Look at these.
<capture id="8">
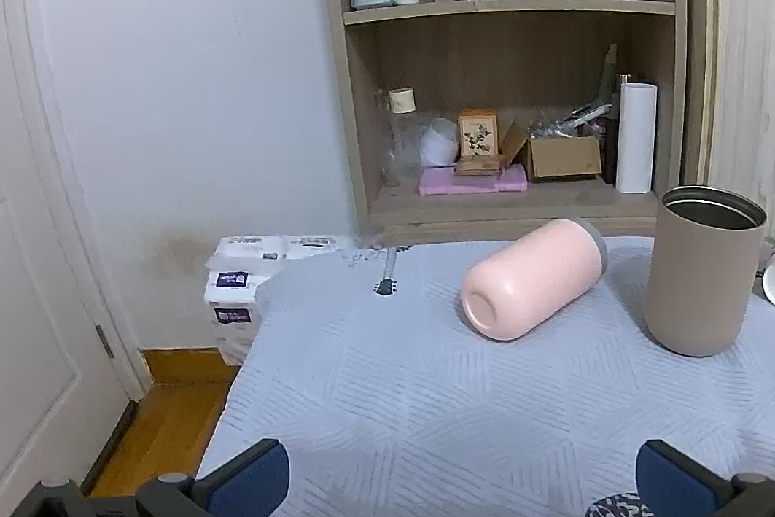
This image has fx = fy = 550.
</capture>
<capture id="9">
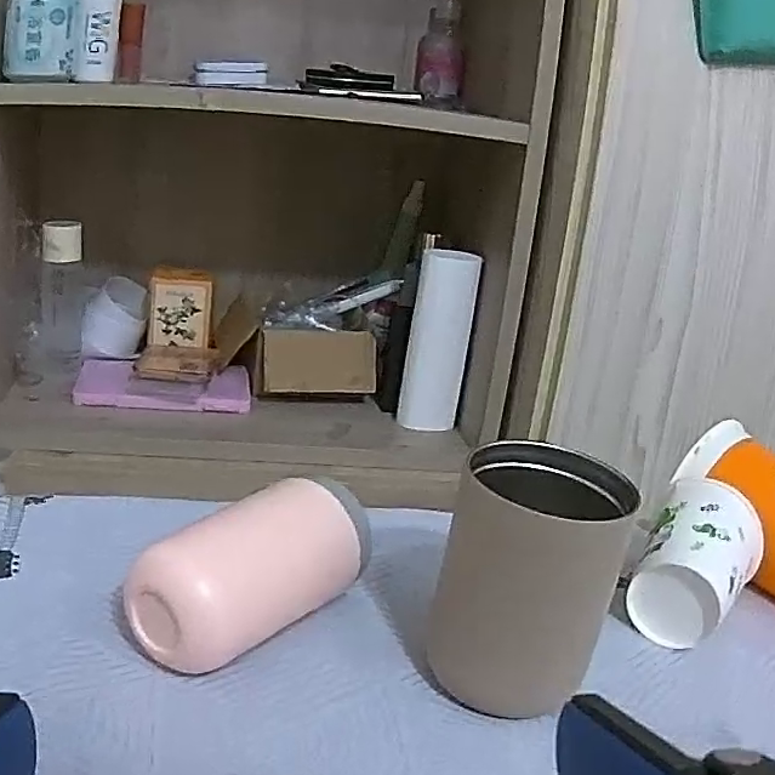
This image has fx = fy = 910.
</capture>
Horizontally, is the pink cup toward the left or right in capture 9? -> Left.
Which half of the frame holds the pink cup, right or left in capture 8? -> Right.
